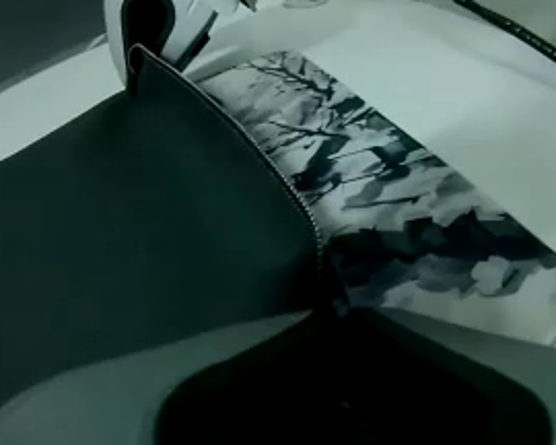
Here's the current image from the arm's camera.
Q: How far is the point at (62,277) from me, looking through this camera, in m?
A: about 0.156m
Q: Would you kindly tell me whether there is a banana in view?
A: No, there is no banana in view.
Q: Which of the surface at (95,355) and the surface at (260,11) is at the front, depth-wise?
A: the surface at (95,355)
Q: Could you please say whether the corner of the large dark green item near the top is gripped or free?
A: Gripped
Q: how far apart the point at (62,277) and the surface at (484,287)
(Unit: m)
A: about 0.200m
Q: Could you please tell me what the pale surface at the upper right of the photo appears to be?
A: A white tabletop
